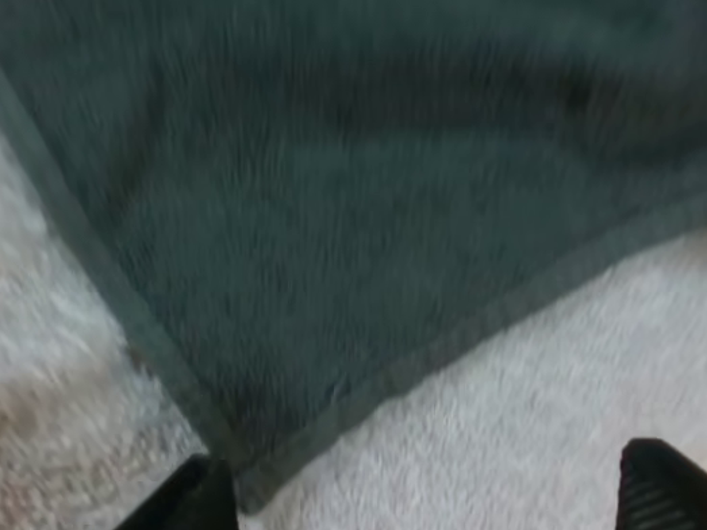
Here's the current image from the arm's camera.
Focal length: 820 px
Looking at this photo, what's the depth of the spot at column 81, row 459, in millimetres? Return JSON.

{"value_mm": 197}

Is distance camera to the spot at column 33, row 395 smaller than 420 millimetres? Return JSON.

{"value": true}

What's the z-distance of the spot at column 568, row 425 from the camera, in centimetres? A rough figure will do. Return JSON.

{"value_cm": 26}

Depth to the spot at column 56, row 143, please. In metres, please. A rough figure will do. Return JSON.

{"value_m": 0.20}

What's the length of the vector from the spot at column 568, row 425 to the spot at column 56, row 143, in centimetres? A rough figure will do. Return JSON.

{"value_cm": 17}

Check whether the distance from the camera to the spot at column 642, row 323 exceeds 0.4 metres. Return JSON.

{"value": false}

